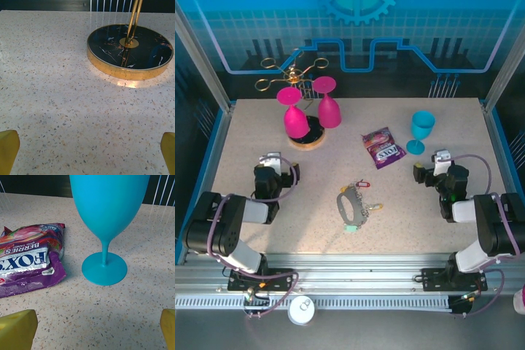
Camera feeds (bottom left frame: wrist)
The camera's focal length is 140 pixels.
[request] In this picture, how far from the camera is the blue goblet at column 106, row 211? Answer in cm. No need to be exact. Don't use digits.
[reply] Thirteen centimetres.
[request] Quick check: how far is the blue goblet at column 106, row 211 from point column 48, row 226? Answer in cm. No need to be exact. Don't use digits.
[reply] Eighteen centimetres.
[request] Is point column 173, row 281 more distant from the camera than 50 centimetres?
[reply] No.
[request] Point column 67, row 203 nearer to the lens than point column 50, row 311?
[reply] No.
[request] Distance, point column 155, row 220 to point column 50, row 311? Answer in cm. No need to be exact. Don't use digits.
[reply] Thirty-one centimetres.
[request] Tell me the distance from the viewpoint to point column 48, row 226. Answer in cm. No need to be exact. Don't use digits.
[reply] Twenty-eight centimetres.
